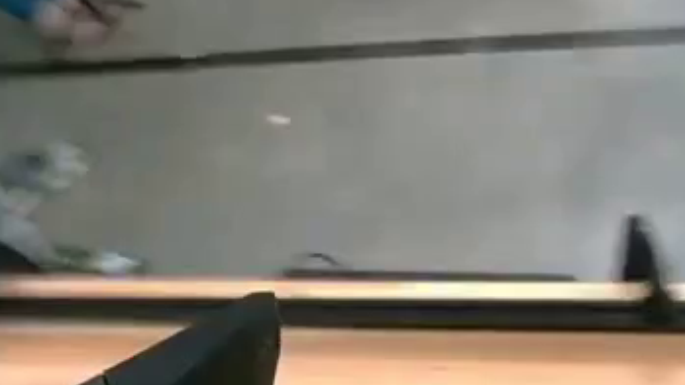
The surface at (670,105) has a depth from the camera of 161 centimetres.
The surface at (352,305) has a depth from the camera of 53 centimetres.
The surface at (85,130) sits 213 centimetres from the camera.
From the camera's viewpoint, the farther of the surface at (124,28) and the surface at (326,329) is the surface at (124,28).
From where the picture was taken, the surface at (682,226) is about 139 centimetres away.
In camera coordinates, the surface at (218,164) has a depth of 189 centimetres.
